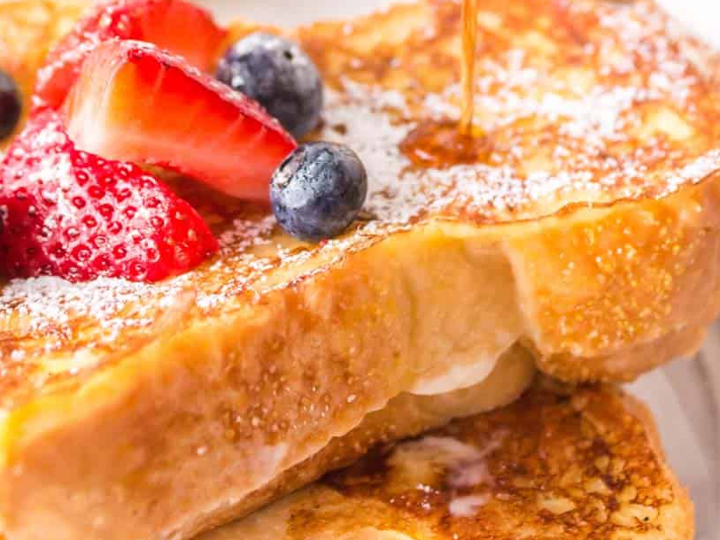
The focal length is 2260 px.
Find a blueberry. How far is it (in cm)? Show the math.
Location: (275, 80)
Edges: (232, 43), (319, 117)
Size in the image = √((319 - 232)² + (117 - 43)²) = 114 px
Real size ≈ 1.9 cm
Depth = focal length · real size / size in the image = 2260 · 1.9 / 114 = 37.7 cm
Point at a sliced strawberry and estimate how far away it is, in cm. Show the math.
Location: (175, 119)
Edges: (77, 81), (278, 162)
Size in the image = √((278 - 77)² + (162 - 81)²) = 217 px
Real size ≈ 3.4 cm
Depth = focal length · real size / size in the image = 2260 · 3.4 / 217 = 35.4 cm
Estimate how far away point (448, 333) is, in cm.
36.6
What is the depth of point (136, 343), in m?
0.331
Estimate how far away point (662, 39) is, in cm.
41.8
